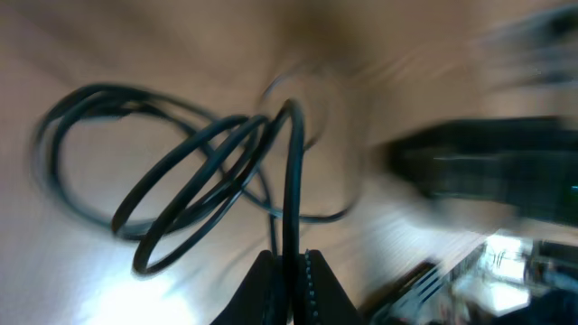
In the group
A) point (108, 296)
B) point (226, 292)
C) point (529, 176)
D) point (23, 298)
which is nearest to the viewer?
point (529, 176)

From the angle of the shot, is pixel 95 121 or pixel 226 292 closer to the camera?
pixel 95 121

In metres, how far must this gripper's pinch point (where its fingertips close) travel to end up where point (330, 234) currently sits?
0.39

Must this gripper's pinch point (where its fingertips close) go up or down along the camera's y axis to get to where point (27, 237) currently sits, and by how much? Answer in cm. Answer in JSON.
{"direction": "down", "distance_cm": 3.4}

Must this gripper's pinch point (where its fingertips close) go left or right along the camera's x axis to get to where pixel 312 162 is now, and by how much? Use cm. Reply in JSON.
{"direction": "right", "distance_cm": 3.4}

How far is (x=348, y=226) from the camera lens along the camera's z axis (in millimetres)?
490

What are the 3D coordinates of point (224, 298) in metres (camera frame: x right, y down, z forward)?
(-0.084, 0.172, 0.370)

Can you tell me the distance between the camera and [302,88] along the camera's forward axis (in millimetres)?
432

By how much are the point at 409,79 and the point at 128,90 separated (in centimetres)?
49.7

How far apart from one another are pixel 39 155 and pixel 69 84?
2.82 inches

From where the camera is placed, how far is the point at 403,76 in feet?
1.86

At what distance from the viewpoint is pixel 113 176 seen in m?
0.30

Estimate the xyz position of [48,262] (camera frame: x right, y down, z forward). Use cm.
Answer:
(-22.6, 9.3, 27.1)

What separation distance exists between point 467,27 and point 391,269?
1.983 feet

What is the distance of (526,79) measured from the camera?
0.70 metres

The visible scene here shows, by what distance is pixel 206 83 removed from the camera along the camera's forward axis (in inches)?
13.84

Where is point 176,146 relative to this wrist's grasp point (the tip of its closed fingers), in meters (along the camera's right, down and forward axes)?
(-0.129, -0.052, 0.237)

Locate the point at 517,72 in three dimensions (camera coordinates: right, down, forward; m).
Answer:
(0.553, -0.221, 0.711)

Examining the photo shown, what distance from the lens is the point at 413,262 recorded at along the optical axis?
0.60m

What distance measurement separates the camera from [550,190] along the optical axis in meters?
0.16

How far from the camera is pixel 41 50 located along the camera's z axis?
26.5 cm

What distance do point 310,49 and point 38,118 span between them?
0.34 meters

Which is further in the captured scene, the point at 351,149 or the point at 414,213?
the point at 414,213

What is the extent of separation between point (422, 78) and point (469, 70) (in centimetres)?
20.7

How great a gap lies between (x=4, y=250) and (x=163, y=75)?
0.22 m

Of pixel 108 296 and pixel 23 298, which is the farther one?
pixel 108 296

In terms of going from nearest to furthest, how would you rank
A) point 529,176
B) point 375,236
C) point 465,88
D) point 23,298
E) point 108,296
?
point 529,176, point 23,298, point 108,296, point 375,236, point 465,88
